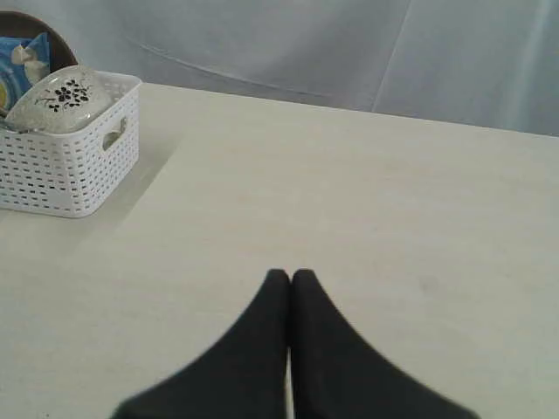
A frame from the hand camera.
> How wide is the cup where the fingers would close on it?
I'd put it at 2.0 inches.
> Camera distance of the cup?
Roughly 15.0 inches.
